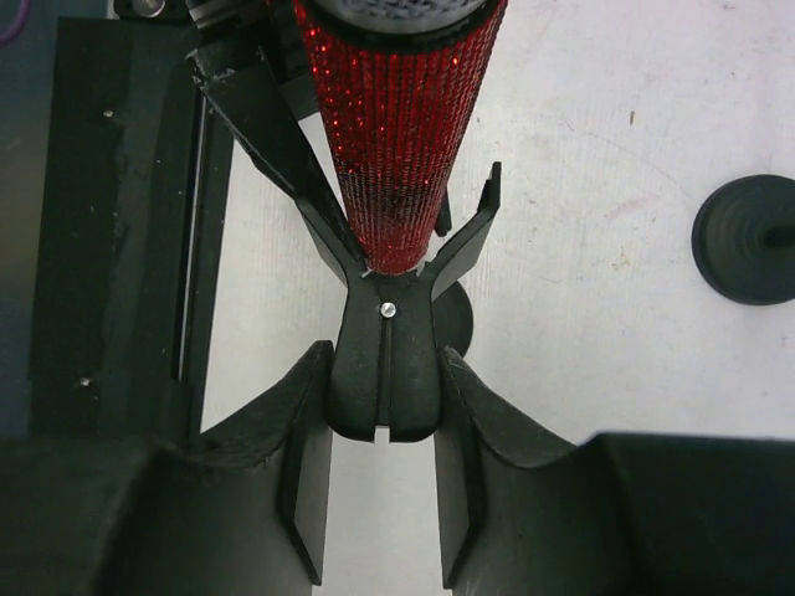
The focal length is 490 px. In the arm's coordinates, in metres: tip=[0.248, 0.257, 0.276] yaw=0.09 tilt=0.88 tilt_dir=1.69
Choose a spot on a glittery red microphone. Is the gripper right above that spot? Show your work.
Glittery red microphone: at (399, 65)
Going straight down, the gripper lands at: (385, 357)
Error right in the image ≈ 0.006 m
Error up in the image ≈ 0.064 m
Image right, in the arm's axes = (cos(yaw), sin(yaw)) = (cos(0.09), sin(0.09)) = (0.996, 0.090)
Image up, in the arm's axes = (-sin(yaw), cos(yaw)) = (-0.090, 0.996)
Move = error right × image right + error up × image up = 0.006 × (0.996, 0.090) + 0.064 × (-0.090, 0.996) = (0.000, 0.064) m
Target = tip + move = (0.248, 0.257) + (0.000, 0.064) = (0.248, 0.321) m
Distance to move = √(0.000² + 0.064²) = 0.064 m
Lined up (within 0.02 m)? 0.064 ≥ 0.02, so no
